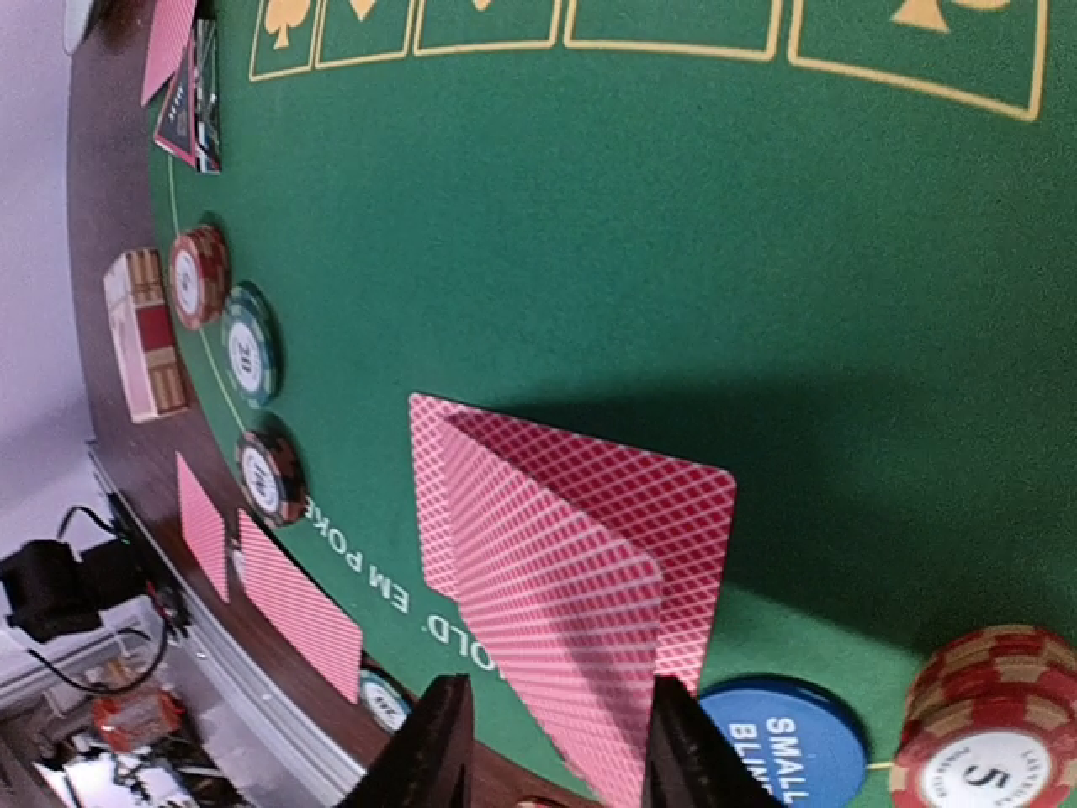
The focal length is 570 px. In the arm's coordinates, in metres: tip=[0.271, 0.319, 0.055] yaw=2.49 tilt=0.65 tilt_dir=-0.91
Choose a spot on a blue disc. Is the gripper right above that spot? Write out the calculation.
Blue disc: at (798, 739)
Spot straight below the gripper: (654, 606)
Error right in the picture ≈ 0.040 m
Error up in the picture ≈ -0.025 m
Picture right, in the arm's axes = (cos(yaw), sin(yaw)) = (cos(2.49), sin(2.49)) = (-0.795, 0.606)
Picture up, in the arm's axes = (-sin(yaw), cos(yaw)) = (-0.606, -0.795)
Move = error right × picture right + error up × picture up = 0.040 × (-0.795, 0.606) + (-0.025) × (-0.606, -0.795) = (-0.017, 0.044) m
Goal = tip + move = (0.271, 0.319) + (-0.017, 0.044) = (0.254, 0.363) m
Length of the move = √((-0.017)² + 0.044²) = 0.047 m
Lined up (within 0.02 m)? 0.047 ≥ 0.02, so no
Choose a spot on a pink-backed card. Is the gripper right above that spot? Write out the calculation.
Pink-backed card: at (286, 596)
Spot straight below the gripper: (654, 606)
Error right in the picture ≈ -0.179 m
Error up in the picture ≈ -0.070 m
Picture right, in the arm's axes = (cos(yaw), sin(yaw)) = (cos(2.49), sin(2.49)) = (-0.795, 0.606)
Picture up, in the arm's axes = (-sin(yaw), cos(yaw)) = (-0.606, -0.795)
Move = error right × picture right + error up × picture up = -0.179 × (-0.795, 0.606) + (-0.070) × (-0.606, -0.795) = (0.185, -0.053) m
Goal = tip + move = (0.271, 0.319) + (0.185, -0.053) = (0.456, 0.266) m
Length of the move = √(0.185² + (-0.053)²) = 0.192 m
Lined up (within 0.02 m)? 0.192 ≥ 0.02, so no
